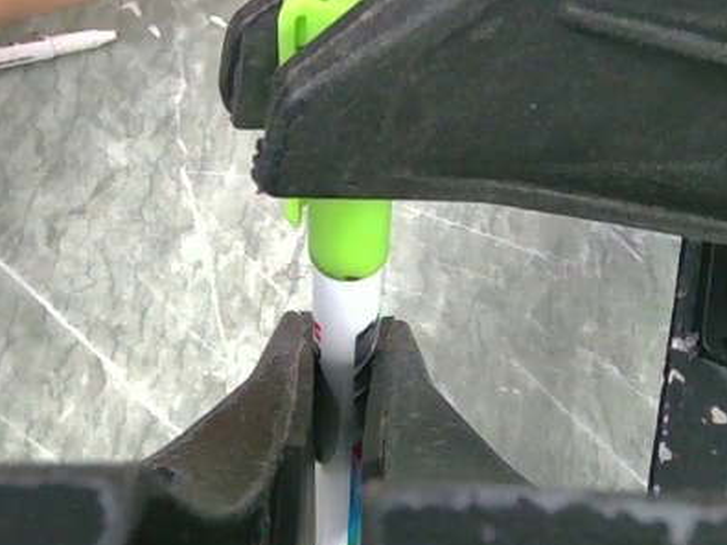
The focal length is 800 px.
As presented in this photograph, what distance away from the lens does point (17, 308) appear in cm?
32.7

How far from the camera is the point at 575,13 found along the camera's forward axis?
0.08 meters

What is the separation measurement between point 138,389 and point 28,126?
0.13m

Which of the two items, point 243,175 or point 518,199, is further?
point 243,175

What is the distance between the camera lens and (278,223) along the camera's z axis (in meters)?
0.37

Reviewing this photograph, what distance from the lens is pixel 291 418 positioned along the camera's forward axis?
94 mm

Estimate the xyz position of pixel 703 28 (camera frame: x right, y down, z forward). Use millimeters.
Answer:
(39, -28, 88)

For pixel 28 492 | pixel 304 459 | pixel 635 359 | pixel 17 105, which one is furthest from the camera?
pixel 635 359

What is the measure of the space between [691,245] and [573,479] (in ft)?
0.50

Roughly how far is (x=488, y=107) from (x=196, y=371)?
0.27m

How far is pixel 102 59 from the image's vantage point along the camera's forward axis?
368mm

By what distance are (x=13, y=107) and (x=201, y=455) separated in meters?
0.31

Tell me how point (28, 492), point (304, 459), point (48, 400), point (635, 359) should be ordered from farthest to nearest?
1. point (635, 359)
2. point (48, 400)
3. point (304, 459)
4. point (28, 492)

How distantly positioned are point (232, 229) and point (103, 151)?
0.07 m

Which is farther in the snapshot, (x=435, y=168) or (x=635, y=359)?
(x=635, y=359)

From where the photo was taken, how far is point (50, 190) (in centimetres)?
34.4

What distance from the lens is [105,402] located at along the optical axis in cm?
32.7

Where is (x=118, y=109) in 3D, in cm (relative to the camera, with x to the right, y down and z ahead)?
(-11.2, -7.5, 36.4)

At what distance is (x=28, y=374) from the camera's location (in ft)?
1.05

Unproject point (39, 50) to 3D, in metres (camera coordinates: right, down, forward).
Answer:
(-0.143, -0.098, 0.352)

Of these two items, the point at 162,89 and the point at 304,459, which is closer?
the point at 304,459

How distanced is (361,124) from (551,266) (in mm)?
343

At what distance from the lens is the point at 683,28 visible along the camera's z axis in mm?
87
